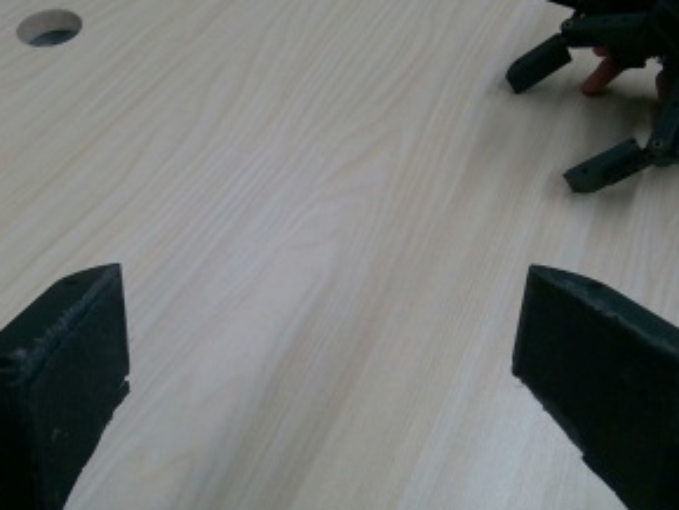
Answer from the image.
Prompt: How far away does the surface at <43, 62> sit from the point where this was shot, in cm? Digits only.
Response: 35.1

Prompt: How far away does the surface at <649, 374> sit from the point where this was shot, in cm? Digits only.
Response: 7.4

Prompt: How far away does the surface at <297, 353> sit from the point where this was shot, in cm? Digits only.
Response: 25.4

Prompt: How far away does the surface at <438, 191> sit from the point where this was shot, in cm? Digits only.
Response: 32.7

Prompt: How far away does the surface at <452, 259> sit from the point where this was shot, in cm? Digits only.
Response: 29.9

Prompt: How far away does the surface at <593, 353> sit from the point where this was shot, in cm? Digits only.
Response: 8.3

